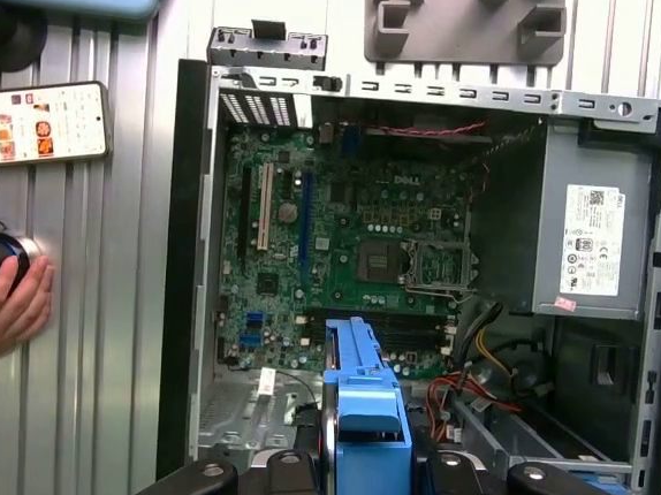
Work out which of the spot at (x=365, y=400) and the phone at (x=31, y=122) is closer to the camera.
Answer:
The spot at (x=365, y=400), it seems.
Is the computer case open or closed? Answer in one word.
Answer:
Open
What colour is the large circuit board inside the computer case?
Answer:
Green
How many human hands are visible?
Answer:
One hand
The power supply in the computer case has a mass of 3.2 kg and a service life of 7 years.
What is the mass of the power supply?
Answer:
The power supply has a mass of 3.2 kg.
From where this photo was taken, how far away is the spot at (x=479, y=59)?
Answer:
About 0.476 meters.
